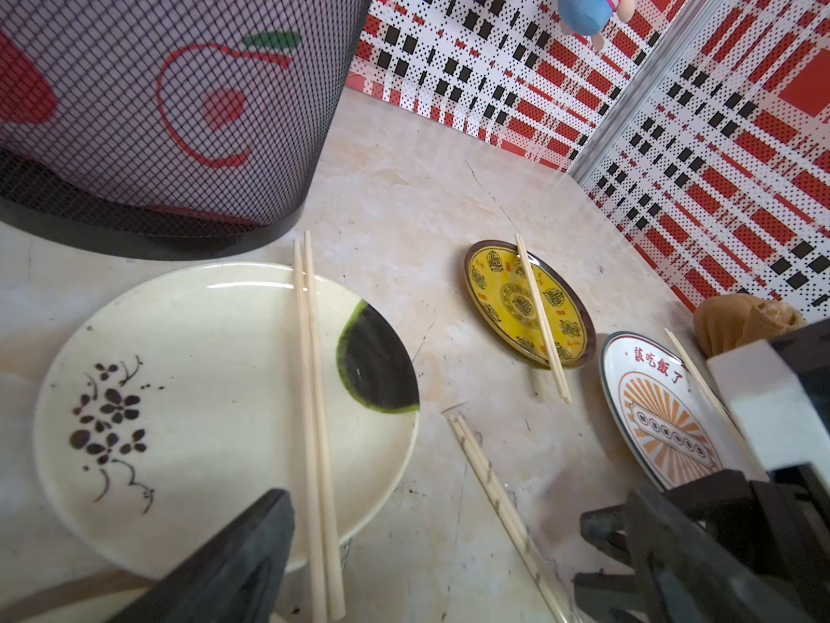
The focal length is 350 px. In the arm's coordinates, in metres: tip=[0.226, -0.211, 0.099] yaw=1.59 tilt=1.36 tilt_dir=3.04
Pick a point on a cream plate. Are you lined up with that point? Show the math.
Cream plate: at (169, 422)
Where the gripper would land if lowered straight down: (358, 588)
Error right in the picture: about -0.093 m
Error up in the picture: about 0.043 m
Picture right, in the arm's axes = (cos(yaw), sin(yaw)) = (cos(1.59), sin(1.59)) = (-0.019, 1.000)
Picture up, in the arm's axes = (-sin(yaw), cos(yaw)) = (-1.000, -0.019)
Move = error right * picture right + error up * picture up = -0.093 * (-0.019, 1.000) + 0.043 * (-1.000, -0.019) = (-0.041, -0.094) m
New position = tip + move = (0.226, -0.211) + (-0.041, -0.094) = (0.185, -0.305) m
Distance to move = sqrt((-0.041)^2 + (-0.094)^2) = 0.103 m
Lined up (within 0.02 m)? 0.103 >= 0.02, so no
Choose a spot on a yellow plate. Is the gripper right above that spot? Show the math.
Yellow plate: at (494, 271)
Where the gripper would land if lowered straight down: (358, 588)
Error right in the picture: about 0.087 m
Error up in the picture: about 0.256 m
Picture right, in the arm's axes = (cos(yaw), sin(yaw)) = (cos(1.59), sin(1.59)) = (-0.019, 1.000)
Picture up, in the arm's axes = (-sin(yaw), cos(yaw)) = (-1.000, -0.019)
Move = error right * picture right + error up * picture up = 0.087 * (-0.019, 1.000) + 0.256 * (-1.000, -0.019) = (-0.258, 0.082) m
New position = tip + move = (0.226, -0.211) + (-0.258, 0.082) = (-0.032, -0.129) m
Distance to move = sqrt((-0.258)^2 + 0.082^2) = 0.271 m
Lined up (within 0.02 m)? 0.271 >= 0.02, so no
